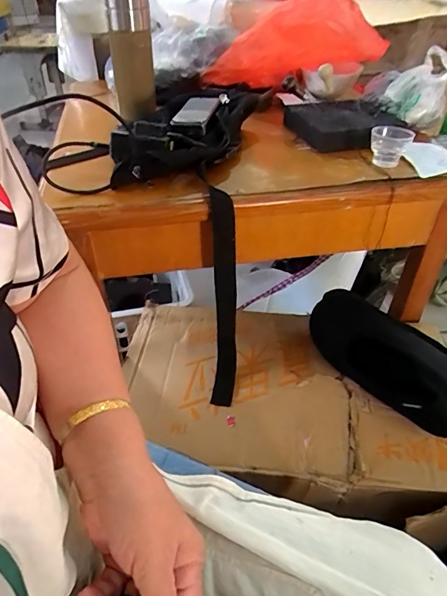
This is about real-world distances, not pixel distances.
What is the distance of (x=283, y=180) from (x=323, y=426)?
347 mm

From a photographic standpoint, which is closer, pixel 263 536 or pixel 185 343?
pixel 263 536

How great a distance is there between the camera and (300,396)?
61.0 centimetres

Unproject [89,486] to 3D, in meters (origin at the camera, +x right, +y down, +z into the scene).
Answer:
(-0.095, 0.134, 0.292)

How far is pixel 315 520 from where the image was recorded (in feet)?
1.181

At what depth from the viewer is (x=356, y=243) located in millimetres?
612

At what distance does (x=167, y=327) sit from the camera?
0.744 metres

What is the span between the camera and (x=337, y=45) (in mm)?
720

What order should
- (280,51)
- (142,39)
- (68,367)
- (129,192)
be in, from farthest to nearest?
(280,51) → (142,39) → (129,192) → (68,367)

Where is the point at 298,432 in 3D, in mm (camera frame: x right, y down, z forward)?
(105, 188, 577)

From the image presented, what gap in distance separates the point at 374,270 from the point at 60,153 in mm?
823

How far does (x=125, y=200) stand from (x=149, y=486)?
1.120 feet

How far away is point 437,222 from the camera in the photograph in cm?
60.8

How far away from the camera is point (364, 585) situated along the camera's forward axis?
30.9 centimetres

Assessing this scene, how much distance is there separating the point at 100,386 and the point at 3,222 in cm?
14.9

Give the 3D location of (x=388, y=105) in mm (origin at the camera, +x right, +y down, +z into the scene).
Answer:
(261, -304, 651)

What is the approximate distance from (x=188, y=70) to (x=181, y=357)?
574mm

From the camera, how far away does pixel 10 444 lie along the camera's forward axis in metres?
0.210

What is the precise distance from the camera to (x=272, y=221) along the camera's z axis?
550mm

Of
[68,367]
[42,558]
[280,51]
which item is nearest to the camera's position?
[42,558]

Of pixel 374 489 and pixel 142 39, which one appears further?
pixel 142 39

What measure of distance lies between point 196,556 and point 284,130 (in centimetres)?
64.9

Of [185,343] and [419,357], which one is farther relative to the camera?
[185,343]
